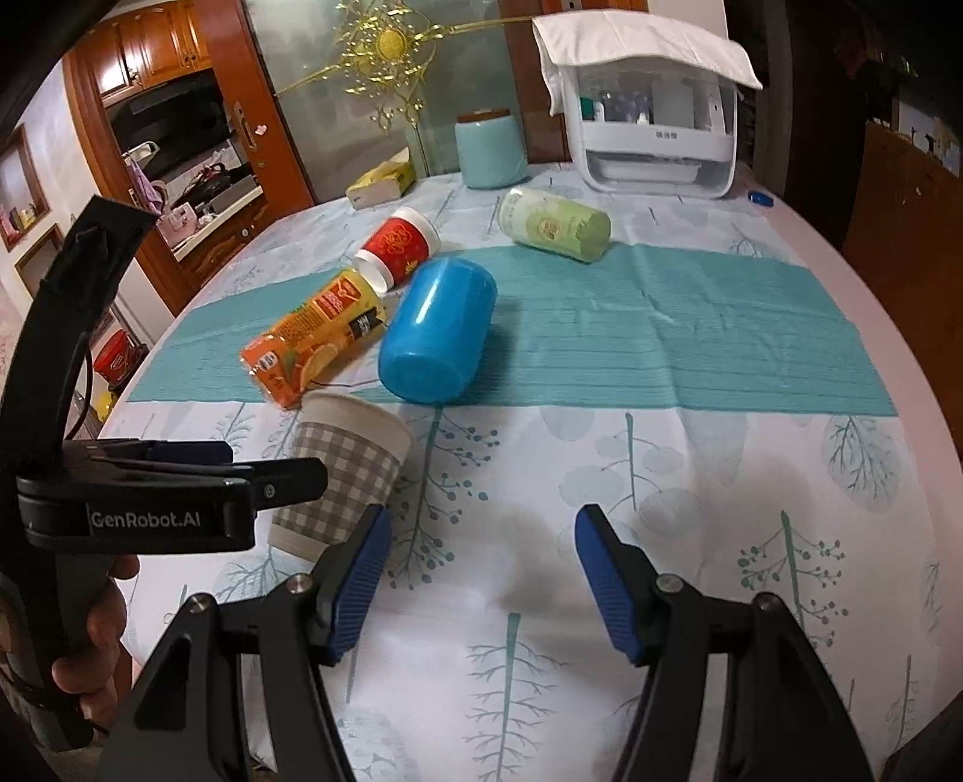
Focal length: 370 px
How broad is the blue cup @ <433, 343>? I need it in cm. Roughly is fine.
approximately 6 cm
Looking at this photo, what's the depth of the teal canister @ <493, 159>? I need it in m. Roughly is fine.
approximately 0.47 m
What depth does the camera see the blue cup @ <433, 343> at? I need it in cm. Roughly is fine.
approximately 22 cm
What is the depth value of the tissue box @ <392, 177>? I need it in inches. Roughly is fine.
approximately 21 in
